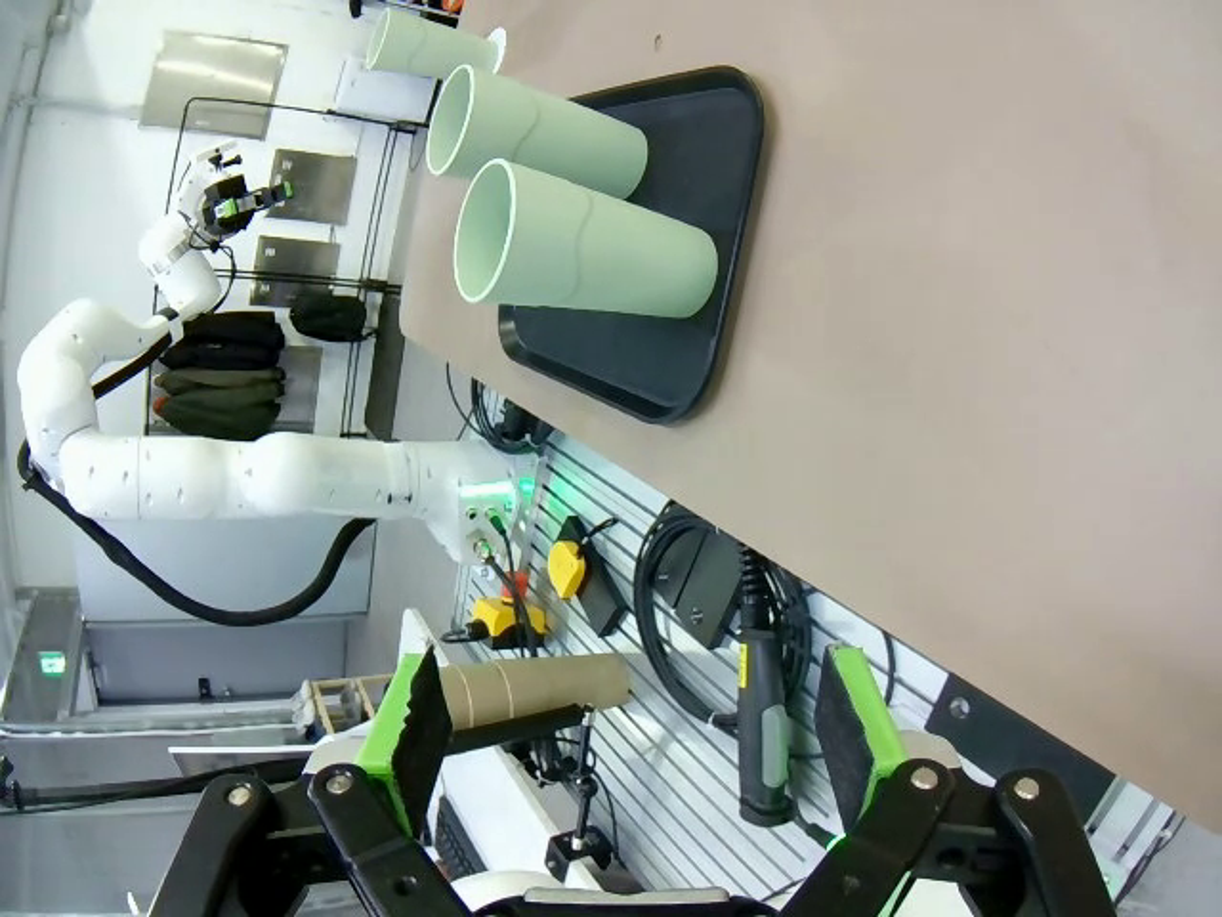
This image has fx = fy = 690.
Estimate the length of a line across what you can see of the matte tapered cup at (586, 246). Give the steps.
Actual size ≈ 7.3 cm
Opposite edges: (581, 308), (591, 190)
Apparent size = sqrt((591 - 581)^2 + (308 - 190)^2) = 118 px
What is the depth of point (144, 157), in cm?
310.4
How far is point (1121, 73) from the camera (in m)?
0.217
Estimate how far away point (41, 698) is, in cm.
286.5
